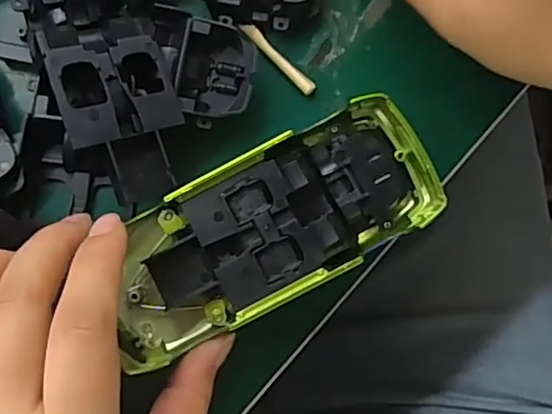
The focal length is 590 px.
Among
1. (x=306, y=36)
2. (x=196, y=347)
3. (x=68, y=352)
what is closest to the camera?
(x=68, y=352)

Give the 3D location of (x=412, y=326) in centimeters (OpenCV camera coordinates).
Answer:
(9.4, 8.2, 42.8)

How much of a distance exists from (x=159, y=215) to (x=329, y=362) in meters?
0.234

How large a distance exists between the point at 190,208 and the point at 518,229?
1.002ft

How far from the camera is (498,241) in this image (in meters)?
0.435

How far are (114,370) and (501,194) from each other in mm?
343

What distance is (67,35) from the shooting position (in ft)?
0.672

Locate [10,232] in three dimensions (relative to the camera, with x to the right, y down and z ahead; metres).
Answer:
(-0.097, 0.009, 0.208)

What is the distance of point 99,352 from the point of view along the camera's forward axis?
164mm

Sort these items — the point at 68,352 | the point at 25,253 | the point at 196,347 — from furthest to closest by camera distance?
the point at 196,347 → the point at 25,253 → the point at 68,352

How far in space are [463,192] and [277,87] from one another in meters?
0.231

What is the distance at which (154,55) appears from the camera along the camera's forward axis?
8.57 inches

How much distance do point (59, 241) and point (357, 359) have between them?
0.278m

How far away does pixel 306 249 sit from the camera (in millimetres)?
214

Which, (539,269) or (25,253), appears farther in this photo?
(539,269)

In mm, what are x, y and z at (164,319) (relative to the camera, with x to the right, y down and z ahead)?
(-43, 43, 226)

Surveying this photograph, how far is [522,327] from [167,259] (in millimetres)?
307

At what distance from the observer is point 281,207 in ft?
0.699

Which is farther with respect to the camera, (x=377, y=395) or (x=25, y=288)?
(x=377, y=395)

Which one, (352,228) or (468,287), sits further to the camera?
(468,287)

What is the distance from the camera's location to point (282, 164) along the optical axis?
0.702 ft

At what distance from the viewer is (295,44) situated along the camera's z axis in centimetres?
24.8

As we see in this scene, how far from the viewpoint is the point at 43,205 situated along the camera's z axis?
0.234 m
